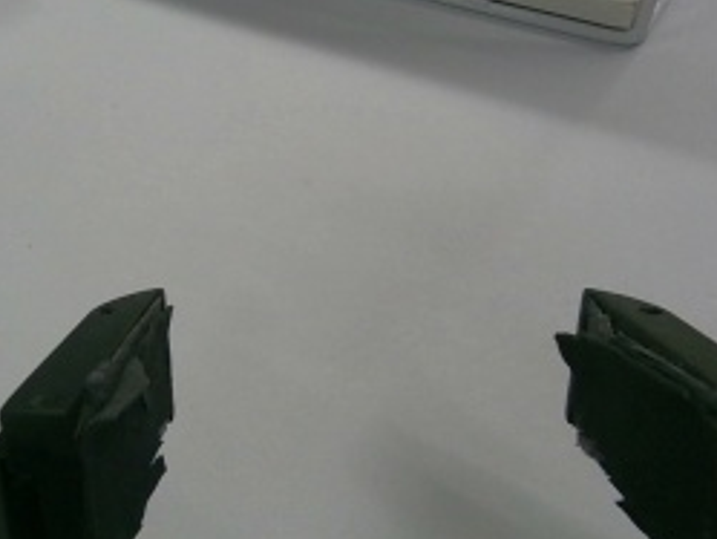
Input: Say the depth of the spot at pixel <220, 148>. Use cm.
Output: about 21.3 cm
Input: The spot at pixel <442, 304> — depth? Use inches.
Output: about 6.7 in
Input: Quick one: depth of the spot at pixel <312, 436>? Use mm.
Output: about 151 mm
